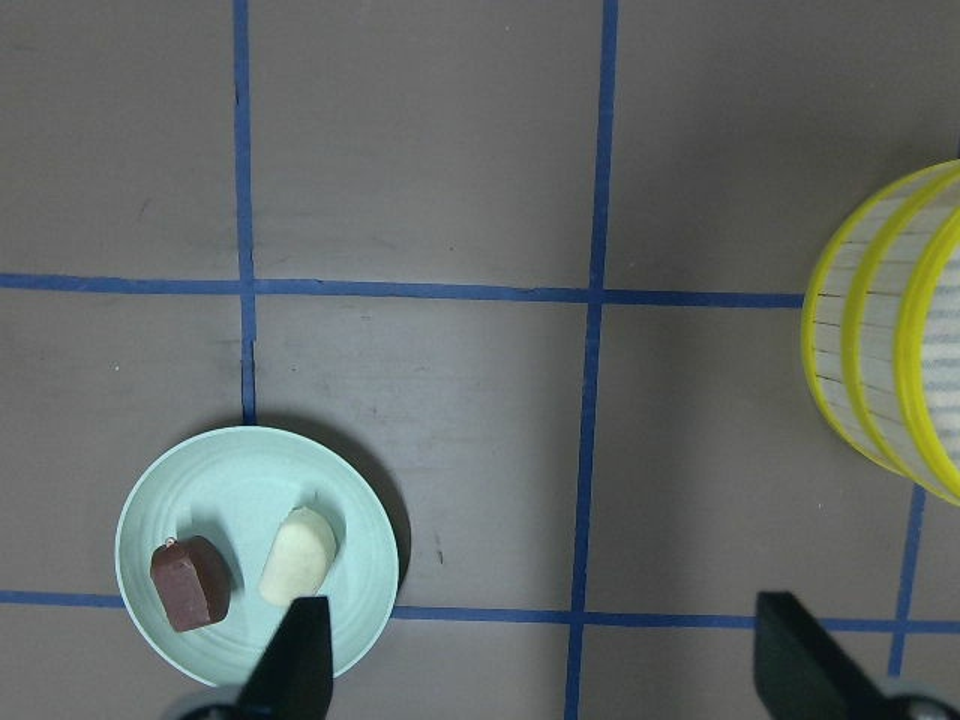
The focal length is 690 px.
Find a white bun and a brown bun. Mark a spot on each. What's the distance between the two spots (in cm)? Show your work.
White bun: pixel (297, 554), depth ≈ 46.5 cm
Brown bun: pixel (189, 582), depth ≈ 46.5 cm
Gap in the image plane ≈ 7.5 cm
Depth gap = 46.5 − 46.5 = 0.0 cm
Total distance = √(gap in the image plane² + depth gap²) = √(7.5² + 0.0²) = 7.5 cm
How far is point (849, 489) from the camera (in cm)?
49.6
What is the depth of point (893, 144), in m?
0.460
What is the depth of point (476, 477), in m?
0.498
